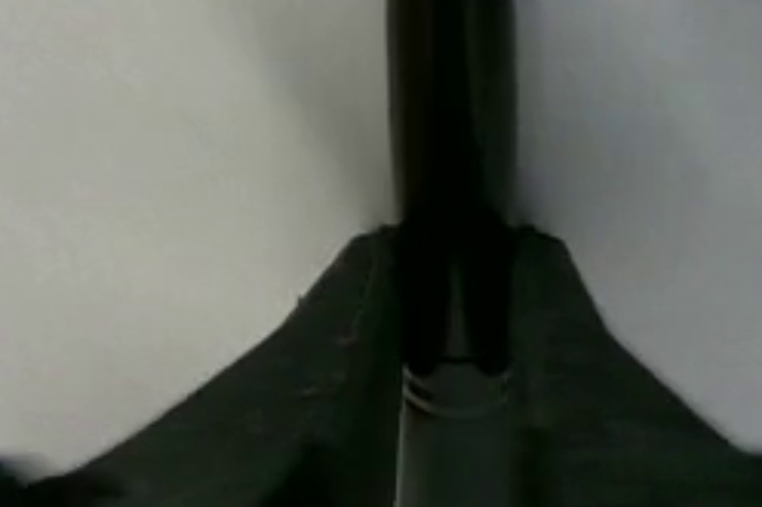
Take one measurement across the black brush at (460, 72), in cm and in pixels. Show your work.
Physical size ≈ 1.4 cm
Endpoints: (391, 74), (511, 72)
Apparent size = sqrt((511 - 391)^2 + (74 - 72)^2) = 120 px
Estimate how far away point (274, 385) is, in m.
0.10
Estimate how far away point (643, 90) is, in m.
0.14
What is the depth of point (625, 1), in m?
0.14
